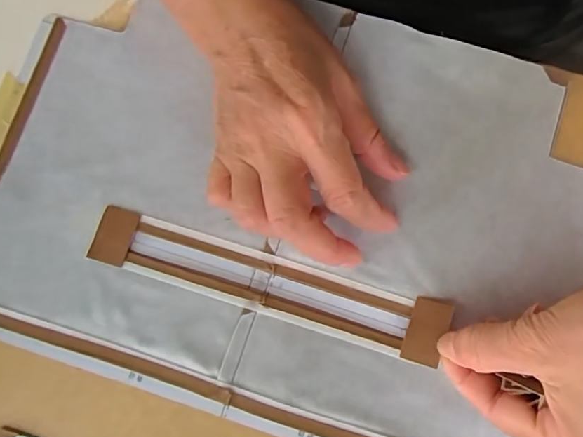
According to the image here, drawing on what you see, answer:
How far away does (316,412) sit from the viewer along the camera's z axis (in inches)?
10.17

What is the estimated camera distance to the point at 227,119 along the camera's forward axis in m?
0.26

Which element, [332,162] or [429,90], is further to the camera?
[429,90]

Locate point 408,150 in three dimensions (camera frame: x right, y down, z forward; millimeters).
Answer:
(71, -40, 280)

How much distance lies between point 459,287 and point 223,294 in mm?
133

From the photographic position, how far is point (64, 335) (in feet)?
0.96

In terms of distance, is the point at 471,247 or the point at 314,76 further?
the point at 471,247

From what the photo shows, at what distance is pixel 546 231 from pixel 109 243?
0.25 metres

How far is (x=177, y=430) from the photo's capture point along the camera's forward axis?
0.902ft

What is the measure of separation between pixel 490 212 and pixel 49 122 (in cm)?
26.8

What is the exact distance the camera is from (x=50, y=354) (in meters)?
0.29

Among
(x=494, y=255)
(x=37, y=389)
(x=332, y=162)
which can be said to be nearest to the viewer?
(x=332, y=162)

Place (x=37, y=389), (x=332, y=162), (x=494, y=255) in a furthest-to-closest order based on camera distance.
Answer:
1. (x=37, y=389)
2. (x=494, y=255)
3. (x=332, y=162)

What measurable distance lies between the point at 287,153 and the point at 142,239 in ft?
0.36

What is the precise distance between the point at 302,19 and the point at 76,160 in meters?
0.16

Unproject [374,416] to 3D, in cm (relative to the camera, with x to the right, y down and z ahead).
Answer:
(4.6, 10.5, 25.5)

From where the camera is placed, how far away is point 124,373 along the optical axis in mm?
283

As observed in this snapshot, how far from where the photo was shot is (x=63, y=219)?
30.0cm

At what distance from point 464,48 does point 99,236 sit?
0.789 feet

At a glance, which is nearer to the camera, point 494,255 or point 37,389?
point 494,255

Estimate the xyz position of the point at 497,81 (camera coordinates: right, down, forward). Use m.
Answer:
(0.124, -0.082, 0.276)

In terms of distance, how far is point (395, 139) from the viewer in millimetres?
282

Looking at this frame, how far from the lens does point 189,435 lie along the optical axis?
0.897 feet
